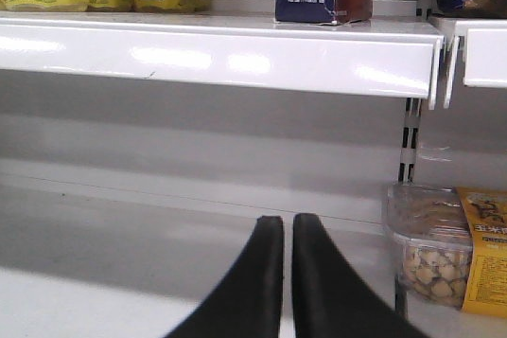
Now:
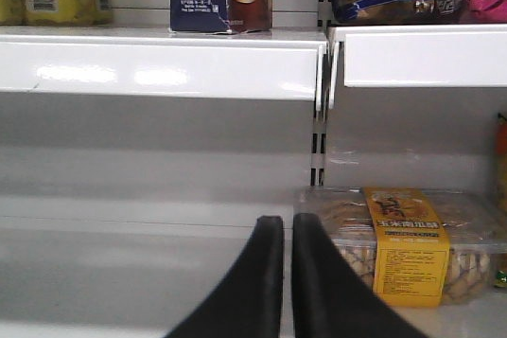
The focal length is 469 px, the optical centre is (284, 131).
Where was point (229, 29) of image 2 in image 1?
[334, 20]
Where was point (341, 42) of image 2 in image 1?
[462, 37]
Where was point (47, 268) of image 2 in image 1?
[142, 240]
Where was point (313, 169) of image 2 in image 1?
[402, 163]
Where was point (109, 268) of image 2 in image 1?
[197, 246]
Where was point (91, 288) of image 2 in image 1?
[181, 263]
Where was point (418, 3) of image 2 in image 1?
out of view
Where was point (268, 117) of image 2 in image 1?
[357, 109]
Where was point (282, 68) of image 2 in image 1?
[393, 63]
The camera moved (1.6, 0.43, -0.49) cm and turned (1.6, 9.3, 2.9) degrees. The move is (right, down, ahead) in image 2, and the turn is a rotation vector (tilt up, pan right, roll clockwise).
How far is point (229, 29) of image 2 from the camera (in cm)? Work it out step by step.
Match in image 1: (334, 20)
Lens distortion: small
Corrected for the turn = (334, 20) rotated by (-1.6, -9.3, -2.9) degrees = (252, 34)
Shift in x = 252 − 229 = 23 px
Pixels from centre = 252 − 284 = -32 px
Depth = (focal length × move right − pixels from centre × move ahead) / shift = (469 × 1.6 − (-32) × (-0.49)) / 23 = (750.4 − 15.68) / 23 = 734.72 / 23 = 31.9 cm
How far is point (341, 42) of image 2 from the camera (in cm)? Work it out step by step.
Match in image 1: (462, 37)
Lens distortion: small
Corrected for the turn = (462, 37) rotated by (-1.6, -9.3, -2.9) degrees = (374, 48)
Shift in x = 374 − 341 = 33 px
Pixels from centre = 374 − 284 = 90 px
Depth = (focal length × move right − pixels from centre × move ahead) / shift = (469 × 1.6 − 90 × (-0.49)) / 33 = (750.4 − (-44.1)) / 33 = 794.5 / 33 = 24.1 cm
